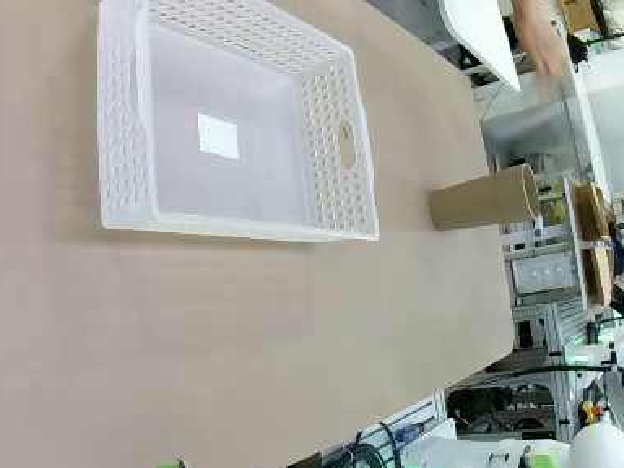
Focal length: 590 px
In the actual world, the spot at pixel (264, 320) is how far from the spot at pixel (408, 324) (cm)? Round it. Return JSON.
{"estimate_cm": 28}

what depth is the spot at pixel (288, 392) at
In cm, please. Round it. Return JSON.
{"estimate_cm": 54}

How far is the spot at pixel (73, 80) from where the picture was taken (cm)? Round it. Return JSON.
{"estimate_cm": 41}

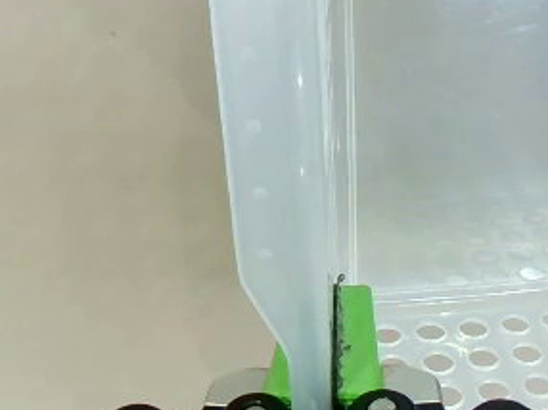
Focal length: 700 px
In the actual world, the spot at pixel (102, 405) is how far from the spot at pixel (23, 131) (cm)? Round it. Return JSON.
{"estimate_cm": 11}

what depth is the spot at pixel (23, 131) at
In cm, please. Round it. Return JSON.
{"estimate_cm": 20}

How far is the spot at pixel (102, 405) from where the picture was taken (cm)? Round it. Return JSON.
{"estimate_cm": 25}

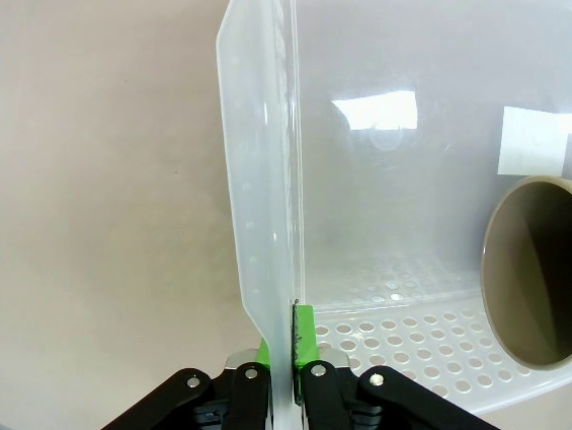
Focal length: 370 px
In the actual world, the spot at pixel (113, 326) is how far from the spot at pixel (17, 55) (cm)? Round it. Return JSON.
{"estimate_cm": 18}

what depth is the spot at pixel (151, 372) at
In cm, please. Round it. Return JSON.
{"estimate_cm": 24}

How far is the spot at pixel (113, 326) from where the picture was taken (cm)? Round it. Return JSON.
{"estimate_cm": 22}

